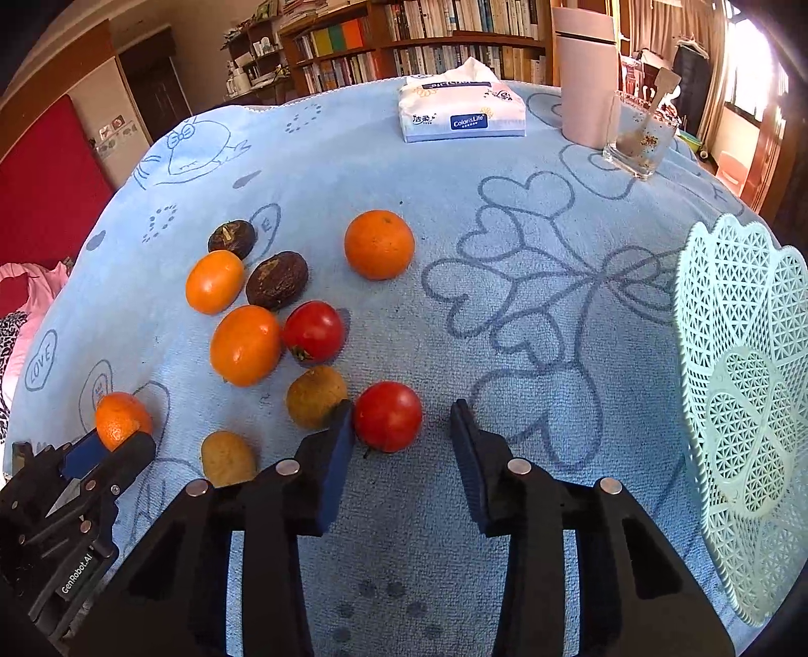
Would the tomato near x=388, y=414 need a longer hook than the tissue pack to pull it in to the camera? no
Moving straight at a fixed speed, which of the tomato near x=388, y=414 or the tissue pack would take the camera fewer seconds to touch? the tomato
Within the frame, could more equal-width items be lined up side by side to the left of the blue towel near x=531, y=304 than to its right? yes
